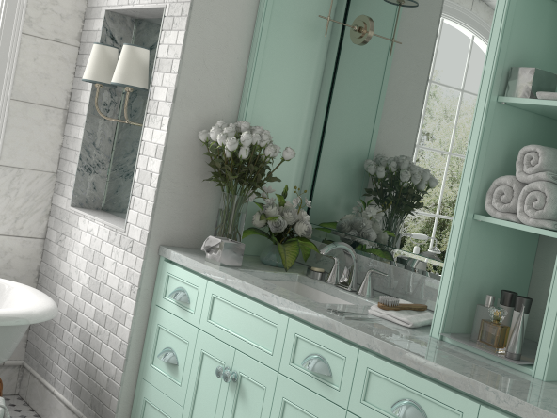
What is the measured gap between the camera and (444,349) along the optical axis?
2.72 m

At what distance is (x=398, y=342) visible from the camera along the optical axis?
107 inches

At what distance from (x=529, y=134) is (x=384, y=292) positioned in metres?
1.08

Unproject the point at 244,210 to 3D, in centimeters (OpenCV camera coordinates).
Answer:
(-16, 1, 384)

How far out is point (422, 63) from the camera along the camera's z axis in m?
3.70

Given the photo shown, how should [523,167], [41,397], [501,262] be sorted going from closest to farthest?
[523,167] → [501,262] → [41,397]

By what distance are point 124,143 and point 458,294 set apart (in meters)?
2.37

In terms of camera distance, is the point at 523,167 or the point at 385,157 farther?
the point at 385,157

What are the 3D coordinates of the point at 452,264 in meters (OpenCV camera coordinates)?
(0.60, 0.19, 2.86)

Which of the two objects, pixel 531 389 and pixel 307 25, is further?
pixel 307 25

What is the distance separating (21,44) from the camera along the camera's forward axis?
463 centimetres

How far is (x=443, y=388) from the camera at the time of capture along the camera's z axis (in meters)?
2.47

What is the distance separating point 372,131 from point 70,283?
6.03 feet

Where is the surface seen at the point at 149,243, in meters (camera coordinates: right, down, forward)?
(-0.60, 0.16, 3.92)

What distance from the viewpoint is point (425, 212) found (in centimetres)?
359

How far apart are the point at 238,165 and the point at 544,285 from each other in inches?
59.3

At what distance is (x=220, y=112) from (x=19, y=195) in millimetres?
1443

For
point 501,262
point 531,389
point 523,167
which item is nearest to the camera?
point 531,389

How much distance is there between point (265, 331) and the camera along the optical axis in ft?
10.6

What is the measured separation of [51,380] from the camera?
181 inches

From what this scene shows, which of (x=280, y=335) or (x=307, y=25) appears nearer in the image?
(x=280, y=335)

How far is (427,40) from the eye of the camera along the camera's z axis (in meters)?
3.69

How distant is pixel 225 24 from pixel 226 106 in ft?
1.26
